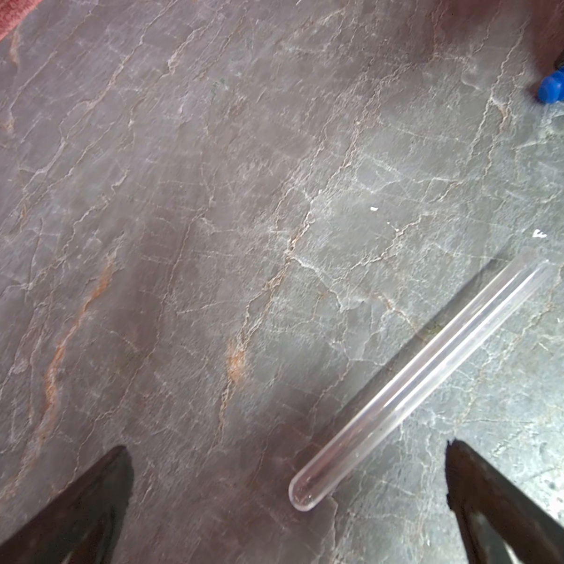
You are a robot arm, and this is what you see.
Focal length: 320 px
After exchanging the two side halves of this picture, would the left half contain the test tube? Yes
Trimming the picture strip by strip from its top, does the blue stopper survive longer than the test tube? No
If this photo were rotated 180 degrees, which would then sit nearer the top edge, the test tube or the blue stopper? The test tube
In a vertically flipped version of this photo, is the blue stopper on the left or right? Right
